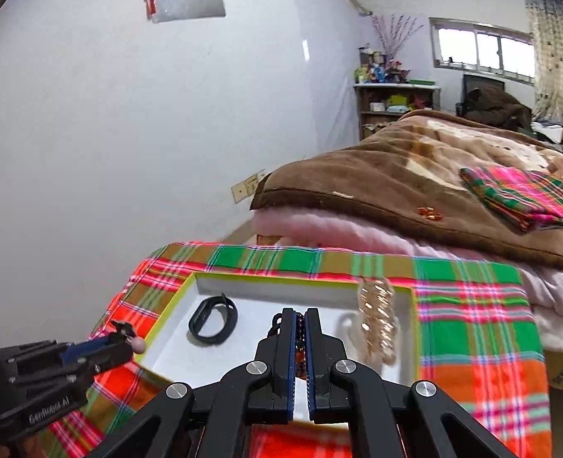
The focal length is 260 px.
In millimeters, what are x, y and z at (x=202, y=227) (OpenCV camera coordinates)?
(-367, -10, 1154)

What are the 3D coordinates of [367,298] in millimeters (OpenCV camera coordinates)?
(78, 62, 217)

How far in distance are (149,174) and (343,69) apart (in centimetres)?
176.6

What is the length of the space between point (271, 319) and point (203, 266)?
165mm

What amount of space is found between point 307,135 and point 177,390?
66.99 inches

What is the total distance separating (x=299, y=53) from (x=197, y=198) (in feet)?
3.713

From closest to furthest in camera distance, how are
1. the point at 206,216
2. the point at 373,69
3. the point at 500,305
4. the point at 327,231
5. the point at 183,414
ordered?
the point at 183,414 → the point at 500,305 → the point at 327,231 → the point at 206,216 → the point at 373,69

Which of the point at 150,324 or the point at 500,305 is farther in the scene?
the point at 150,324

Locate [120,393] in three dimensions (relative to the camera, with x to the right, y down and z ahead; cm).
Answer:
(-19.7, 18.6, 21.3)

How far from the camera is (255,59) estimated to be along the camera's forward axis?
44.85 inches

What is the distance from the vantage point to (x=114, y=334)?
17.1cm

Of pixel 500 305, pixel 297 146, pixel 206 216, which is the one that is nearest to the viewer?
pixel 500 305

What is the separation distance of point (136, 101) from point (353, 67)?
1.912 meters

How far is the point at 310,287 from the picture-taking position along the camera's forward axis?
0.283 meters

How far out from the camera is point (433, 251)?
0.381 m

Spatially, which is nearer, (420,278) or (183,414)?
(183,414)

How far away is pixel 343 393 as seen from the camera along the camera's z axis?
0.214 ft

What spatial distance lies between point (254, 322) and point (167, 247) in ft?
0.889

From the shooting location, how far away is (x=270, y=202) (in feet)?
1.805

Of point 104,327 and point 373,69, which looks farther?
point 373,69

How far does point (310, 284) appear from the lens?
281mm

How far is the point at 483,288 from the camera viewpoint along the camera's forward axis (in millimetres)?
241

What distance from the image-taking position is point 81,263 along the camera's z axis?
725 millimetres
